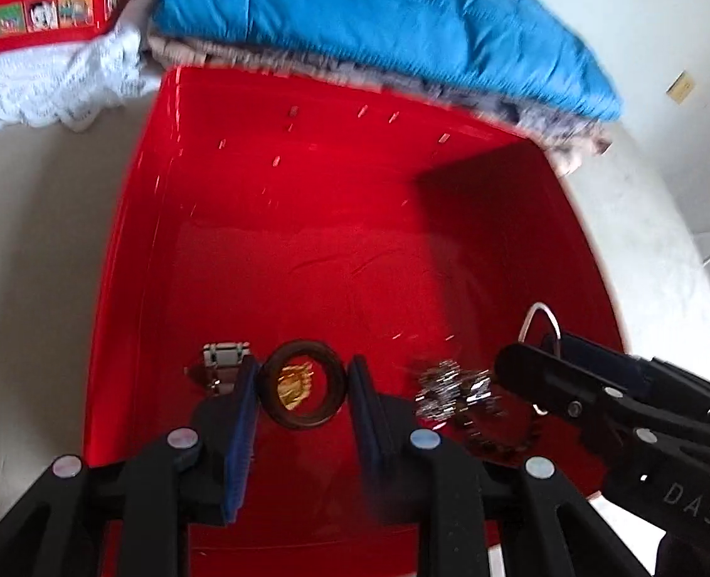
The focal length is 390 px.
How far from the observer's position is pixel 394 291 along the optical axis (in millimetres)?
223

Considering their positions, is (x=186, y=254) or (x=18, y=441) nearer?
(x=18, y=441)

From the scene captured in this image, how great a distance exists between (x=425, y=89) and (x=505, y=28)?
0.099 m

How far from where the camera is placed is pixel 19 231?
15.5 centimetres

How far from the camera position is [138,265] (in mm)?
150

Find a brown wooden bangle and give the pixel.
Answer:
(267, 399)

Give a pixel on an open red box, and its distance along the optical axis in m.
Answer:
(352, 214), 0.239 m

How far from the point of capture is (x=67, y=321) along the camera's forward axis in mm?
148

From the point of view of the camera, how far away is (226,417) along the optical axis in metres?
0.087

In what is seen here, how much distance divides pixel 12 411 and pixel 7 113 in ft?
0.694

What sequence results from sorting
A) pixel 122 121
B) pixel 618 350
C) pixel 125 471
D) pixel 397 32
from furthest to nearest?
pixel 397 32 → pixel 122 121 → pixel 618 350 → pixel 125 471

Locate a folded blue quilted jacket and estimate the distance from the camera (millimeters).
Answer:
(377, 7), 231 millimeters

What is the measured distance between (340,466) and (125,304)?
0.390ft

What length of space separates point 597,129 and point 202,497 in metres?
0.516

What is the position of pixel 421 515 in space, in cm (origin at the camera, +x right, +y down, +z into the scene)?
(1.5, 4.6, 6.8)

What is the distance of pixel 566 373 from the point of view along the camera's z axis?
0.382 feet

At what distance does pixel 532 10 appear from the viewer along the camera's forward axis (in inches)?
11.46

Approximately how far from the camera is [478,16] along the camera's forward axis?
257 millimetres

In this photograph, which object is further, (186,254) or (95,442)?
(186,254)

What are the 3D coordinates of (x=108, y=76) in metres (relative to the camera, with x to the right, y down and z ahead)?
(-0.171, -0.153, 0.203)
